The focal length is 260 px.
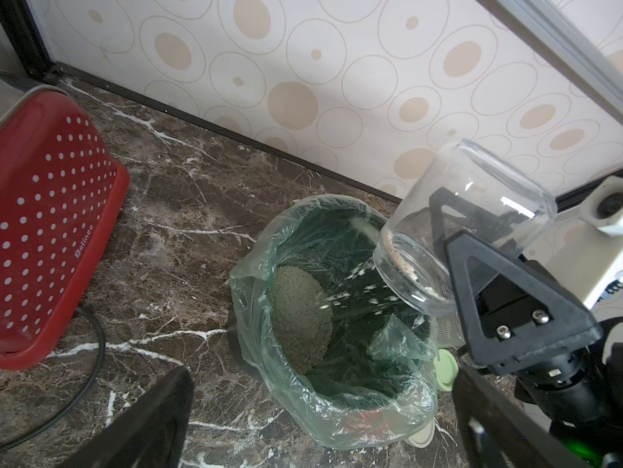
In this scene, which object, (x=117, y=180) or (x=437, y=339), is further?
(x=117, y=180)

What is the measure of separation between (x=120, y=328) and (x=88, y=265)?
90 mm

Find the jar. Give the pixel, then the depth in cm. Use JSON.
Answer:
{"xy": [416, 210], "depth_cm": 18.4}

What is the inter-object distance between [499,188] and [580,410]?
185 mm

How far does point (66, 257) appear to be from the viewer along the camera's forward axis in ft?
1.042

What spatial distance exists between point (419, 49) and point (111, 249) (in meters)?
0.575

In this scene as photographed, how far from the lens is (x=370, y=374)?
288 millimetres

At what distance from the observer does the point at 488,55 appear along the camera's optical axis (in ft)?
1.419

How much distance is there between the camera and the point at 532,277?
144 millimetres

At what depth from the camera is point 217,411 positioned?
1.257 feet

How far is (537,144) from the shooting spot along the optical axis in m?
0.576

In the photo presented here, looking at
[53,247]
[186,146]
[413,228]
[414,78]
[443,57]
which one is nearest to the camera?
[413,228]

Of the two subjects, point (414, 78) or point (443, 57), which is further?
point (414, 78)

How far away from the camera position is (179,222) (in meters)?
0.459

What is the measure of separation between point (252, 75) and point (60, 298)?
43.5cm

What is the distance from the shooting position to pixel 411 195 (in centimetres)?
19.4

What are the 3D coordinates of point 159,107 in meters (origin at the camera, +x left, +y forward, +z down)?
(0.304, 0.537, -0.238)

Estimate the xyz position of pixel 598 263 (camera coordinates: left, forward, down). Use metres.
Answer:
(-0.194, 0.168, 0.019)
